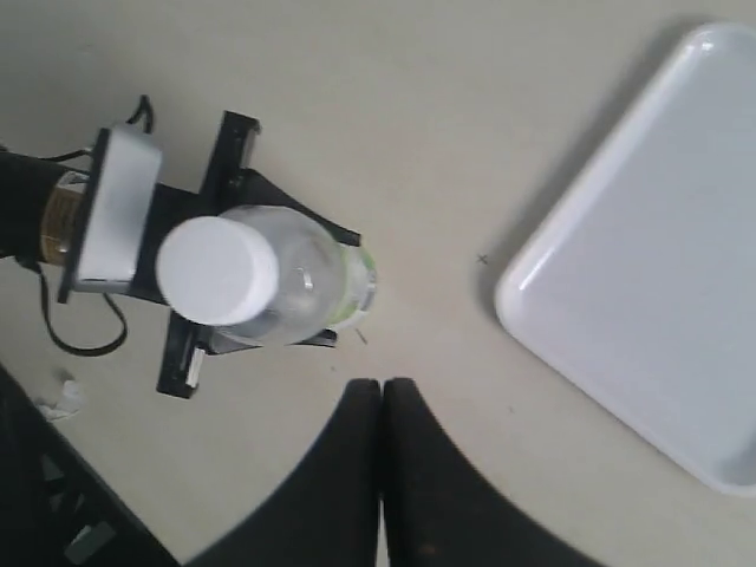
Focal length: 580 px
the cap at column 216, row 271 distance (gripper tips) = 11.4 centimetres
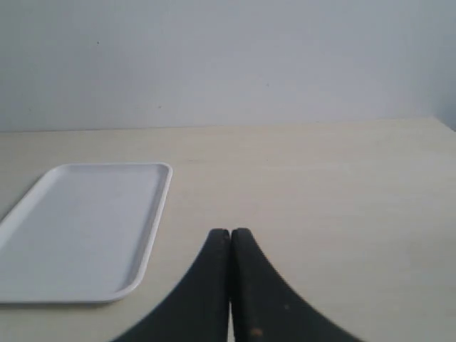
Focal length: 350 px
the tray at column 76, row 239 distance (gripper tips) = 35.3 centimetres
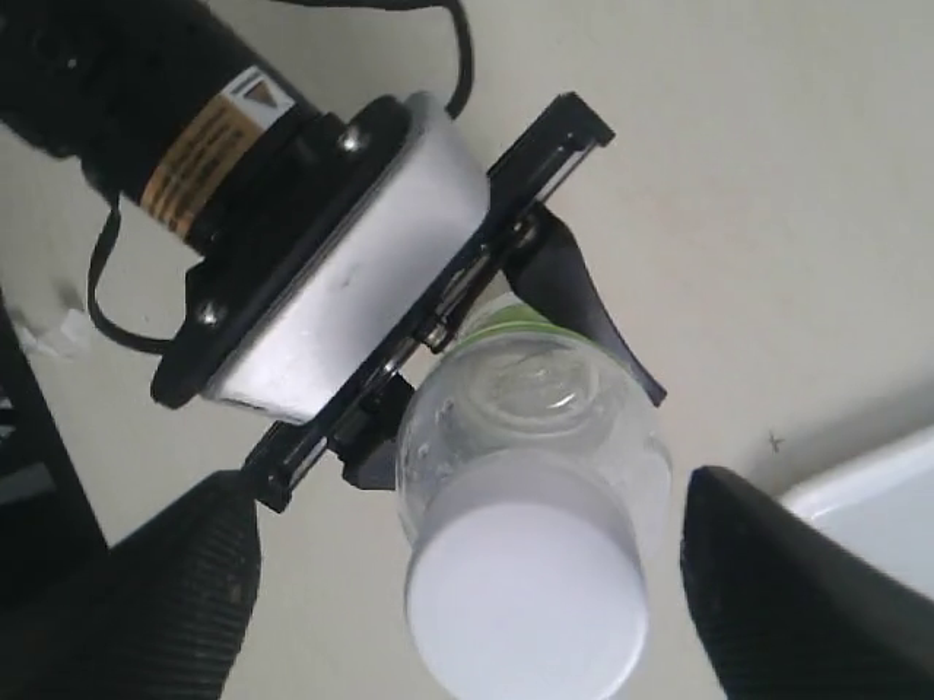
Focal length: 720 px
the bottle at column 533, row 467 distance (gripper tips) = 1.4 centimetres
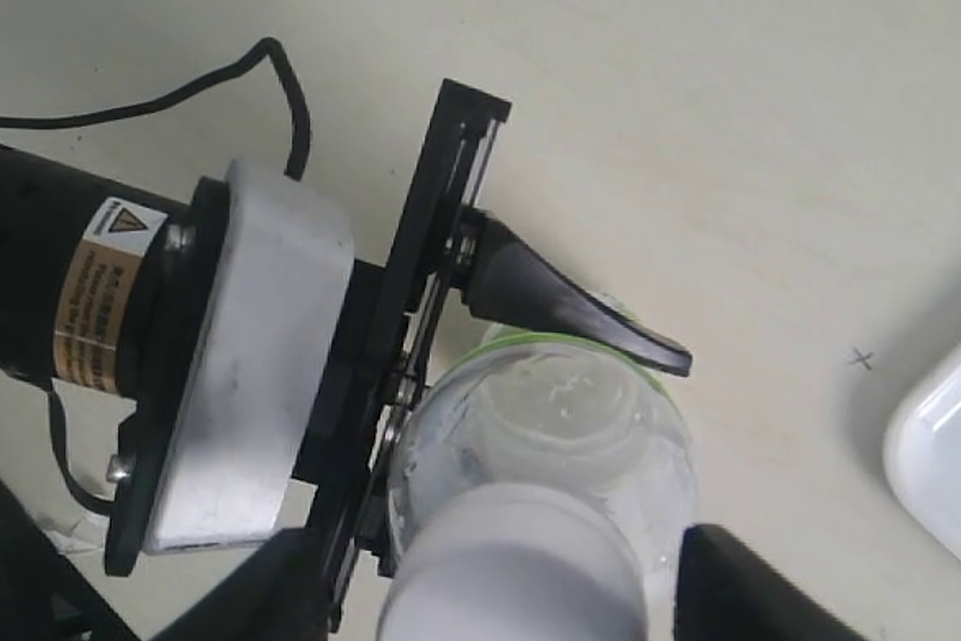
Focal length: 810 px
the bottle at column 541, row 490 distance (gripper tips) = 1.7 centimetres
